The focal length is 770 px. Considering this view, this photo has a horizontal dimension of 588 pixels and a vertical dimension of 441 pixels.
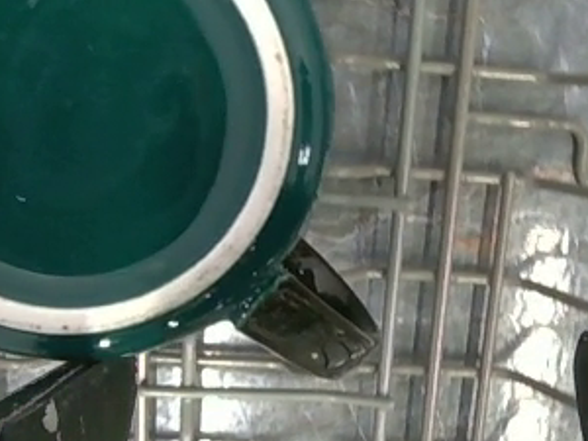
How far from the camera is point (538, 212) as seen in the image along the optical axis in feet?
0.718

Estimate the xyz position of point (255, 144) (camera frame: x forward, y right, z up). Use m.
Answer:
(0.119, -0.006, 0.012)

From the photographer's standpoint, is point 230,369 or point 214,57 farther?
point 230,369

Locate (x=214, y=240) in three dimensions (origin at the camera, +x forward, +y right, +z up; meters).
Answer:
(0.122, -0.012, -0.003)

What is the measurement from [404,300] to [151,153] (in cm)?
11.8

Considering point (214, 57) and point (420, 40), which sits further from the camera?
point (420, 40)

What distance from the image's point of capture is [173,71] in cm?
12.0

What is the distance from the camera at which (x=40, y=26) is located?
119mm

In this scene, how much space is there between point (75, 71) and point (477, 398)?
0.159 m

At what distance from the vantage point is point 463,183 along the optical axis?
8.53 inches

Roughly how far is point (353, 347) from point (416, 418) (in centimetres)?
7.3

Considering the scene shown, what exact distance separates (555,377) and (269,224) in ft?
0.471

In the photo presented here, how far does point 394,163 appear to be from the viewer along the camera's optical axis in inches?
8.44

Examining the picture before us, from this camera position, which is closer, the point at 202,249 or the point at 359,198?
the point at 202,249

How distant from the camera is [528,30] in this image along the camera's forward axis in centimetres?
21.0

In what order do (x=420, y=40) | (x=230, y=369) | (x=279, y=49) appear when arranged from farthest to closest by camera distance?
(x=230, y=369) → (x=420, y=40) → (x=279, y=49)

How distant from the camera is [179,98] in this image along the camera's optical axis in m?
0.120

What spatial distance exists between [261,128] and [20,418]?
0.174ft

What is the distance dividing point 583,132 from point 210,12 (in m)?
0.135

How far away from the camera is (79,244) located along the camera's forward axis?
12.3 centimetres

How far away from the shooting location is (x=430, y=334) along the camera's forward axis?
22.3 centimetres

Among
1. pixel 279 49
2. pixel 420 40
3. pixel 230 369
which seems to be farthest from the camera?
pixel 230 369

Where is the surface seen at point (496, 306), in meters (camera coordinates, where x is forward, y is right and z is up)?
(0.221, 0.060, -0.025)
